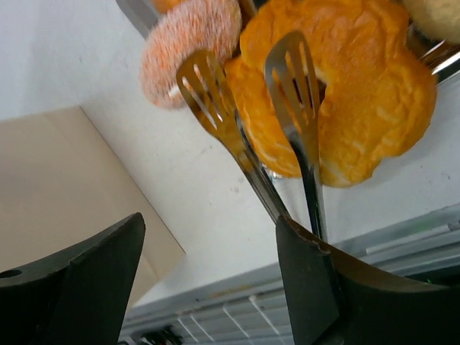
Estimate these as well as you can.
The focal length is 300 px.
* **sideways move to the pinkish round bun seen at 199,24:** 1.1 cm left.
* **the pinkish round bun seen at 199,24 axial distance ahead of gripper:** 14.8 cm.
